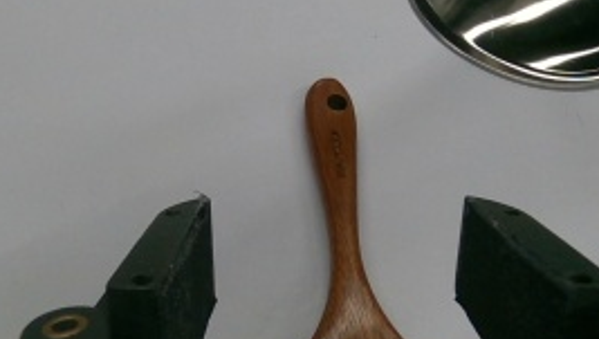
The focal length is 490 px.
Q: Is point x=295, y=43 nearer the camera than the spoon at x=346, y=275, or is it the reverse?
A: The spoon at x=346, y=275
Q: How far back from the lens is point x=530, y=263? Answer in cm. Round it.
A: 8 cm
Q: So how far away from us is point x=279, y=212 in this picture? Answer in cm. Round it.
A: 21 cm
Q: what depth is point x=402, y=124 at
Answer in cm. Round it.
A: 24 cm
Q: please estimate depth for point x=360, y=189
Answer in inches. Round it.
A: 9 in
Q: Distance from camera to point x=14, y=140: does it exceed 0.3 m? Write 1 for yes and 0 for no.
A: 0
